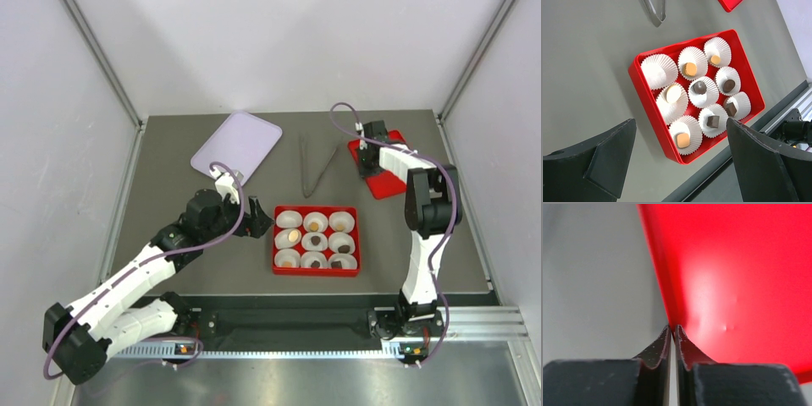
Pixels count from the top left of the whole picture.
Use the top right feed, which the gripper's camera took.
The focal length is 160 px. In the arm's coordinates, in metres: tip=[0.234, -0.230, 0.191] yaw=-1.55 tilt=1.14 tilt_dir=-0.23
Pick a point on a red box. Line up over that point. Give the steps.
Red box: pixel (651, 99)
Spot straight below the gripper: (637, 129)
Offset right in the picture ≈ 0.007 m
Offset up in the picture ≈ 0.047 m
Picture right, in the arm's axes = (cos(yaw), sin(yaw)) = (cos(-1.55), sin(-1.55)) = (0.021, -1.000)
Picture up, in the arm's axes = (-sin(yaw), cos(yaw)) = (1.000, 0.021)
Move = offset right × picture right + offset up × picture up = 0.007 × (0.021, -1.000) + 0.047 × (1.000, 0.021) = (0.047, -0.006) m
Target = tip + move = (0.234, -0.230) + (0.047, -0.006) = (0.281, -0.236) m
Distance to move = √(0.047² + (-0.006)²) = 0.047 m
Already lined up (within 0.02 m)? 0.047 ≥ 0.02, so no
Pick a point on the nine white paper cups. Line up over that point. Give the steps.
Nine white paper cups: pixel (658, 71)
Spot straight below the gripper: (637, 129)
Offset right in the picture ≈ 0.030 m
Offset up in the picture ≈ 0.111 m
Picture right, in the arm's axes = (cos(yaw), sin(yaw)) = (cos(-1.55), sin(-1.55)) = (0.021, -1.000)
Picture up, in the arm's axes = (-sin(yaw), cos(yaw)) = (1.000, 0.021)
Move = offset right × picture right + offset up × picture up = 0.030 × (0.021, -1.000) + 0.111 × (1.000, 0.021) = (0.112, -0.028) m
Target = tip + move = (0.234, -0.230) + (0.112, -0.028) = (0.346, -0.258) m
Distance to move = √(0.112² + (-0.028)²) = 0.115 m
Already lined up (within 0.02 m)? 0.115 ≥ 0.02, so no
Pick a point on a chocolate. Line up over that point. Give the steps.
Chocolate: pixel (699, 87)
Spot straight below the gripper: (637, 129)
Offset right in the picture ≈ 0.123 m
Offset up in the picture ≈ 0.089 m
Picture right, in the arm's axes = (cos(yaw), sin(yaw)) = (cos(-1.55), sin(-1.55)) = (0.021, -1.000)
Picture up, in the arm's axes = (-sin(yaw), cos(yaw)) = (1.000, 0.021)
Move = offset right × picture right + offset up × picture up = 0.123 × (0.021, -1.000) + 0.089 × (1.000, 0.021) = (0.092, -0.121) m
Target = tip + move = (0.234, -0.230) + (0.092, -0.121) = (0.326, -0.351) m
Distance to move = √(0.092² + (-0.121)²) = 0.152 m
Already lined up (within 0.02 m)? 0.152 ≥ 0.02, so no
